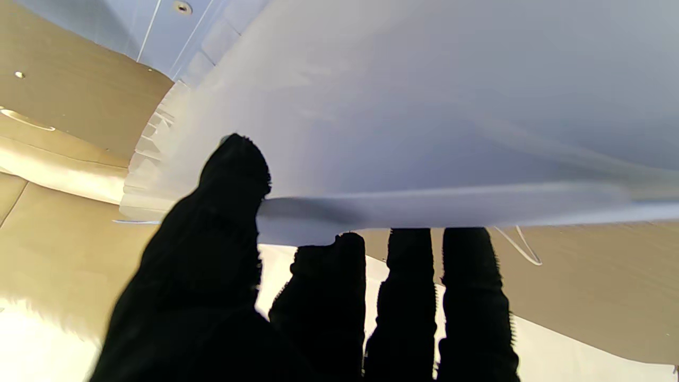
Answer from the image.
Does the gap between the lens and the point at [587, 232] exceed 32 centimetres?
[A] No
[B] Yes
Answer: A
The point at [540, 260] closer than 20 centimetres to the lens?
[A] No
[B] Yes
Answer: A
Which would the camera see as farther away: the point at [563, 337] or the point at [71, 57]?
[A] the point at [71, 57]
[B] the point at [563, 337]
Answer: B
